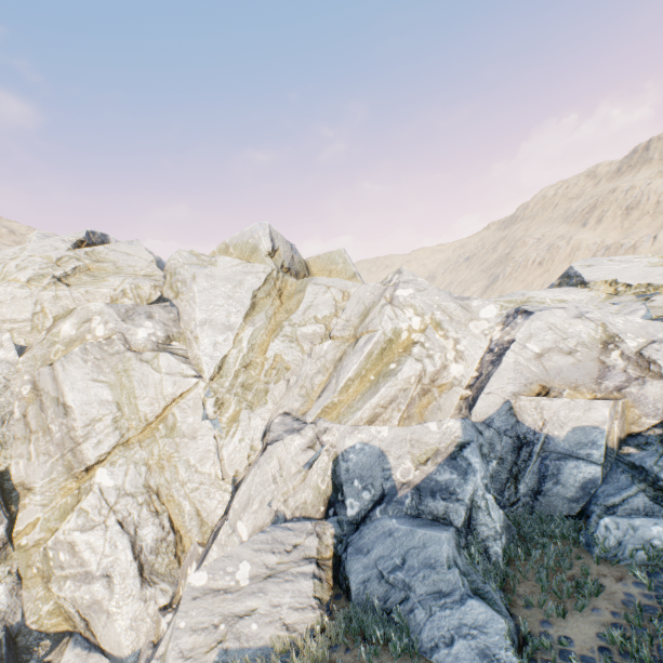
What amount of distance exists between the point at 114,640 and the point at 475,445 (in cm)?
1421

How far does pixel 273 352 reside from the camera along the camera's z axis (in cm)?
1671

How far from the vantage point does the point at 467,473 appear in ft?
27.6

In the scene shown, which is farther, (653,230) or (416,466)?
(653,230)

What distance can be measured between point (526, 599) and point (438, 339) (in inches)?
310

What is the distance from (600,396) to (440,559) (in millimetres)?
7383

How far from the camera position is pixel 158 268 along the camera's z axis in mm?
21861

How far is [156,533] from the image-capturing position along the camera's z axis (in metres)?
13.4

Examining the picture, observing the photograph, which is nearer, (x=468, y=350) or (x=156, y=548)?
(x=468, y=350)

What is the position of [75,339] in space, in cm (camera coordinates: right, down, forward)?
(-1276, 38, 1705)

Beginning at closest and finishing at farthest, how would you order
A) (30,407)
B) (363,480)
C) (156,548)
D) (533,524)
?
1. (533,524)
2. (363,480)
3. (156,548)
4. (30,407)

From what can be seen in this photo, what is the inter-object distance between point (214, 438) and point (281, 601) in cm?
862

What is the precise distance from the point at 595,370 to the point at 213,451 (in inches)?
557

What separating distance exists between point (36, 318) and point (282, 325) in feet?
42.8

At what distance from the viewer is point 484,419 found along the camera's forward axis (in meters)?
10.8

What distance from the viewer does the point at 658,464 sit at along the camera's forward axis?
8.09 metres

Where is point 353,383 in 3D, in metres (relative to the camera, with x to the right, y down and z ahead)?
(0.78, 1.92, 12.76)

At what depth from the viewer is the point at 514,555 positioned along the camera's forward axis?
7350 millimetres

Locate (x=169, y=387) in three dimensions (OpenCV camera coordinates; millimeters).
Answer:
(-7298, 2531, 15439)

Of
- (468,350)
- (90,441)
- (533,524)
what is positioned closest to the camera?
(533,524)

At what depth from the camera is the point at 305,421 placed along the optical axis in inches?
500

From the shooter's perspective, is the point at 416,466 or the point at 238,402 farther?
the point at 238,402

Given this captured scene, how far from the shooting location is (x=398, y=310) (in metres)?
13.7
